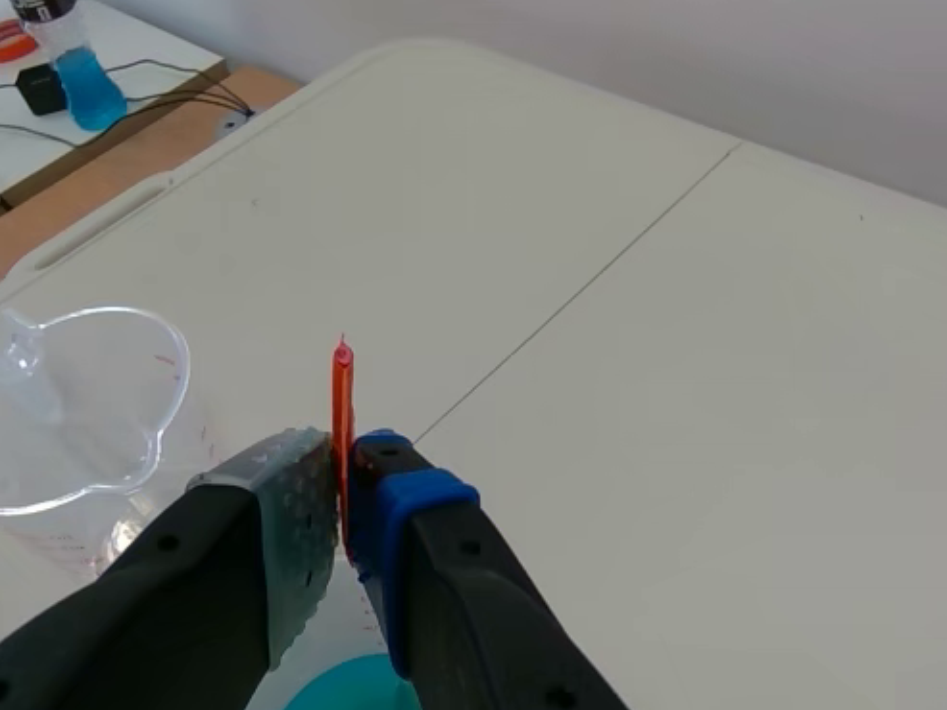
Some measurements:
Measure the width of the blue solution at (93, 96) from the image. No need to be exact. Approx. 2 inches.
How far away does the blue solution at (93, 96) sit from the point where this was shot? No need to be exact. Approx. 36 inches.
